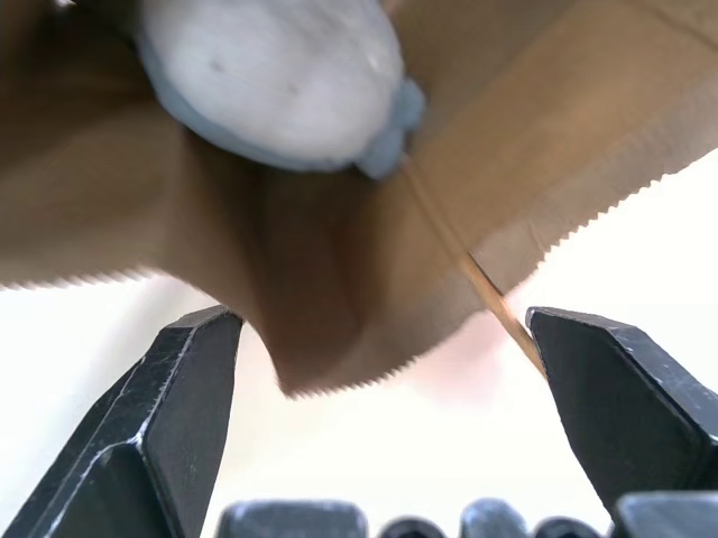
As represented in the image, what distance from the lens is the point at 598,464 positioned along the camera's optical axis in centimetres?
7.9

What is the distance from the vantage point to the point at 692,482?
0.197 feet

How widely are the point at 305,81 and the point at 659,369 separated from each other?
0.091 m

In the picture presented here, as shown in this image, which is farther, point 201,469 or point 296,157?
point 296,157

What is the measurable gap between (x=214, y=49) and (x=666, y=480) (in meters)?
0.115

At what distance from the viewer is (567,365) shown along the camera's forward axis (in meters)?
0.088

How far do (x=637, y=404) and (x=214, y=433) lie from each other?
0.071m

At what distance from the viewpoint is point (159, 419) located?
0.061 meters

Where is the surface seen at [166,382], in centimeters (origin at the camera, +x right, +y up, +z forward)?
(-2.7, -1.6, 6.5)

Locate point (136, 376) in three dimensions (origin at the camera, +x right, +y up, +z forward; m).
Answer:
(-0.033, -0.016, 0.067)

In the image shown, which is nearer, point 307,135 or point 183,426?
point 183,426

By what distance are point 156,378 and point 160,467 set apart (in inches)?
0.50

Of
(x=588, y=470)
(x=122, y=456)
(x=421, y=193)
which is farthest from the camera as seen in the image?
(x=421, y=193)

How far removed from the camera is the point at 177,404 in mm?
65

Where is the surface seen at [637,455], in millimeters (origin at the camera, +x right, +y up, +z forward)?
(46, -30, 70)

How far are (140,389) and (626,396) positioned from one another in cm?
7.5

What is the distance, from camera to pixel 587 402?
0.081m

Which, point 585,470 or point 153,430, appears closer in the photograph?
point 153,430

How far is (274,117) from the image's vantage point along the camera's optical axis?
10.4cm

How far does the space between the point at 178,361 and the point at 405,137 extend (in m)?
0.087

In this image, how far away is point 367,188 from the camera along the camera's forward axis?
0.127 m

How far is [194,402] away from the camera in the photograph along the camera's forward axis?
0.232ft

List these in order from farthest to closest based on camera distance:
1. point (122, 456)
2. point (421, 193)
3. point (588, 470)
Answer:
point (421, 193) > point (588, 470) > point (122, 456)
